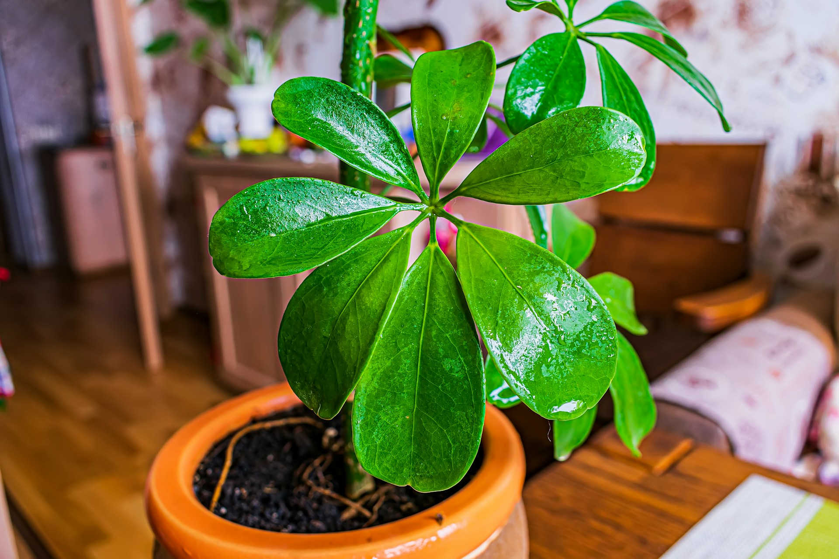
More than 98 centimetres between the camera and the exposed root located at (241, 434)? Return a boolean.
False
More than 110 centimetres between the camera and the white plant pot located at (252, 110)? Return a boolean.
True
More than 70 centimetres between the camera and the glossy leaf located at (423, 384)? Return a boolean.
False
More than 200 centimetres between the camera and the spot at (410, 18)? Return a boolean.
False
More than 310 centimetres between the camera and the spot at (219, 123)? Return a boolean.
False
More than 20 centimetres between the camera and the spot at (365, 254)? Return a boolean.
True
